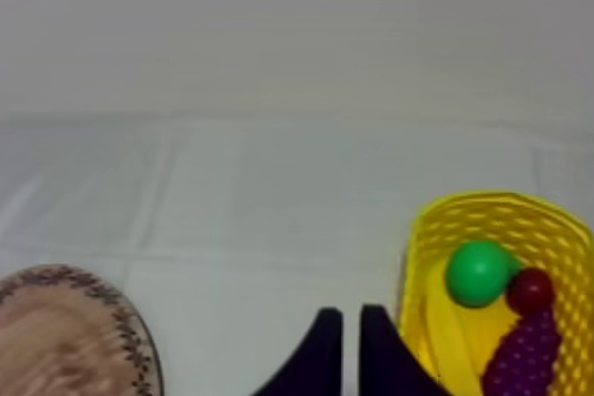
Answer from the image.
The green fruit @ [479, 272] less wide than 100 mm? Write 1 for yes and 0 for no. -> 1
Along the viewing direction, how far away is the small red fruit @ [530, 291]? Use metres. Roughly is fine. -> 0.45 m
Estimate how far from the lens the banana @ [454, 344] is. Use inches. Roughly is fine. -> 18 in
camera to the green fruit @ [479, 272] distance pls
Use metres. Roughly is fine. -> 0.45 m
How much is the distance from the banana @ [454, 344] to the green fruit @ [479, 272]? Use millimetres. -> 71 mm
